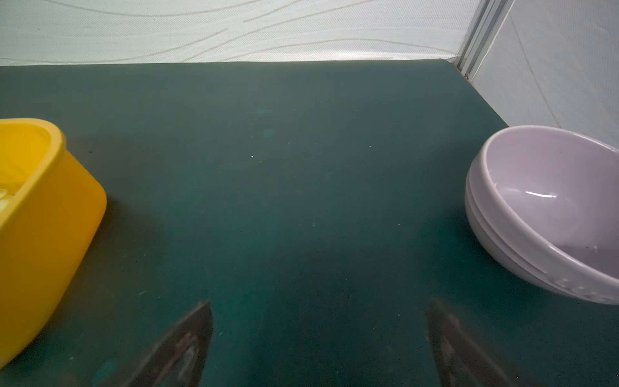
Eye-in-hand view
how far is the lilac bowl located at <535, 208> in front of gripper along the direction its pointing Roughly 9.4 centimeters
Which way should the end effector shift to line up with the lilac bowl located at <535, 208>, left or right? Right
